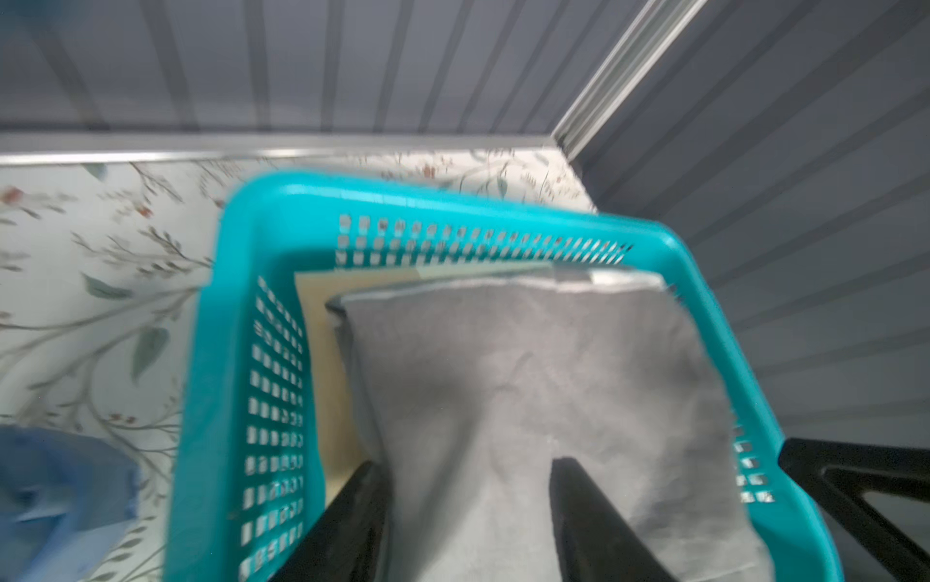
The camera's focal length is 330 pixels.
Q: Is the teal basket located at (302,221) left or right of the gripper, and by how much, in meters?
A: 0.087 meters to the left
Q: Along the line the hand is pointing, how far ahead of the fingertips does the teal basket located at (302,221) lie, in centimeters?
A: 11.0 centimeters
